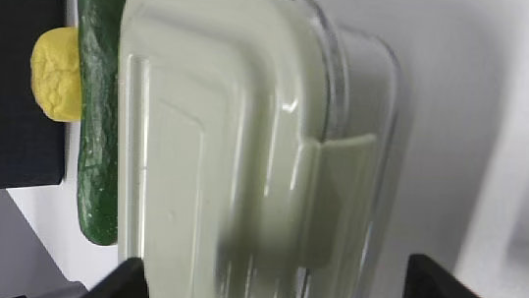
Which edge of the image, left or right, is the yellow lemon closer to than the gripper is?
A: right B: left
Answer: B
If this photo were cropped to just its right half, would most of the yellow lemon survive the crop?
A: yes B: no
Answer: B
